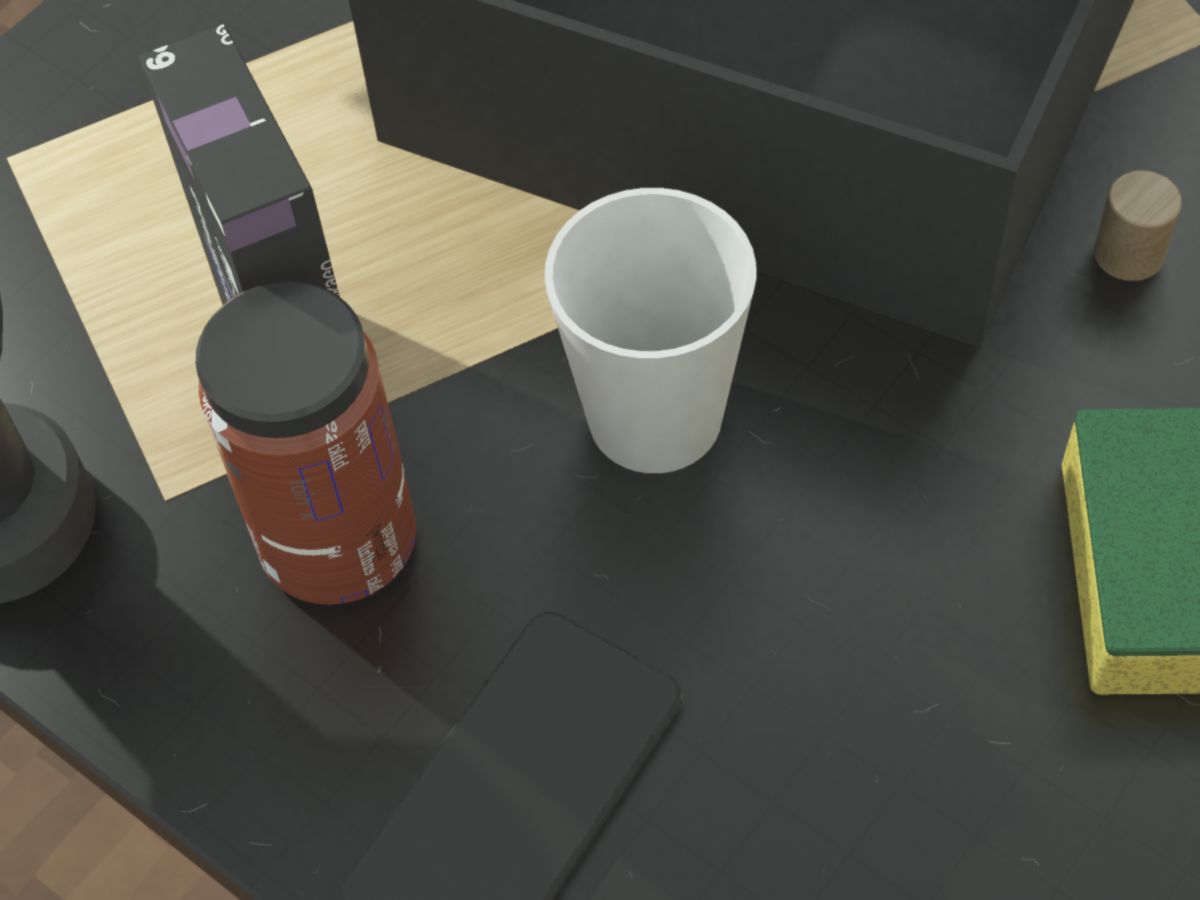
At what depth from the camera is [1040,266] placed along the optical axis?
913 millimetres

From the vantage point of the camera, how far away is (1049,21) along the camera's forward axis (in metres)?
0.985

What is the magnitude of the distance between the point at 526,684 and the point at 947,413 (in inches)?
8.64

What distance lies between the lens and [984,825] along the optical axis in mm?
776

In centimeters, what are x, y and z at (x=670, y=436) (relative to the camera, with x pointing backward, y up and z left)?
(-83.3, 0.6, -2.9)

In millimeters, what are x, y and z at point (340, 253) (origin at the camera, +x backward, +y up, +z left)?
(-932, 90, 119)

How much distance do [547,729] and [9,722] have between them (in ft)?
3.520

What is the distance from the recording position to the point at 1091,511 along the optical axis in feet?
2.623

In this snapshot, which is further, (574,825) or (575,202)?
(575,202)

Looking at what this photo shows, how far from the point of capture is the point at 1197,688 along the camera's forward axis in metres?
0.795

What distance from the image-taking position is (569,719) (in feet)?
2.616

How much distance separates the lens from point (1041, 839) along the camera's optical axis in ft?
2.534

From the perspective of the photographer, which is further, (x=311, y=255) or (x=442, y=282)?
(x=442, y=282)

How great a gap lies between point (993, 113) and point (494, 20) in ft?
0.826

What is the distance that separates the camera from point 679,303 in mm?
857

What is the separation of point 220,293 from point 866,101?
0.316 m
